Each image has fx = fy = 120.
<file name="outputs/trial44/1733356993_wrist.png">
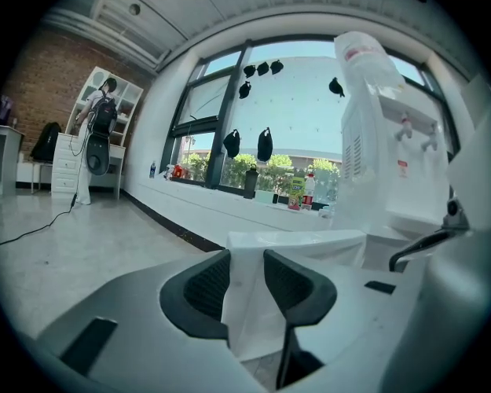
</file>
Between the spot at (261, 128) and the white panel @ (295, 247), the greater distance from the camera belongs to the spot at (261, 128).
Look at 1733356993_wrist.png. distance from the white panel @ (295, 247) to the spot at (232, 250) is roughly 2.4in
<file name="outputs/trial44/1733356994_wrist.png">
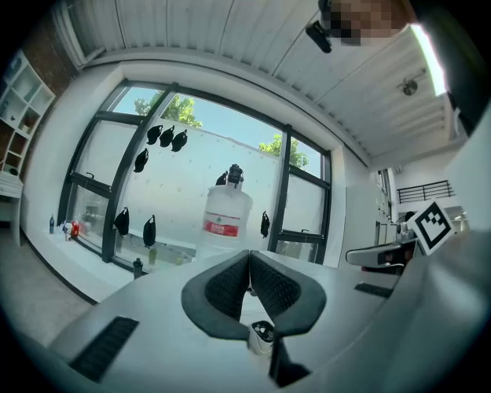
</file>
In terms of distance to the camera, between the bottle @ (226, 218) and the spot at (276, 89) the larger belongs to the spot at (276, 89).
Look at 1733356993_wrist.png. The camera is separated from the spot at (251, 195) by 30.6in.
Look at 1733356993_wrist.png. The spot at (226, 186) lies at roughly 40.7in from the camera.
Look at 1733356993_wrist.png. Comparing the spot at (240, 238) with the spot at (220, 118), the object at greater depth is the spot at (220, 118).
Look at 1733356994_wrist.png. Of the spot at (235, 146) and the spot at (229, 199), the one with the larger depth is the spot at (235, 146).
